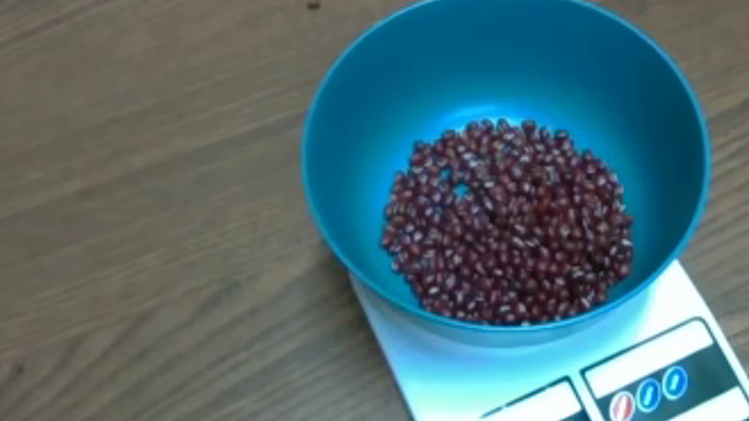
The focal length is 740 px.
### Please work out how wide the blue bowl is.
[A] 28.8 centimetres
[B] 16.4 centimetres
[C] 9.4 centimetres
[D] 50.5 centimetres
B

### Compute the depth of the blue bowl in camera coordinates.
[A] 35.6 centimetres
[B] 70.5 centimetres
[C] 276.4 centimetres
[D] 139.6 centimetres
A

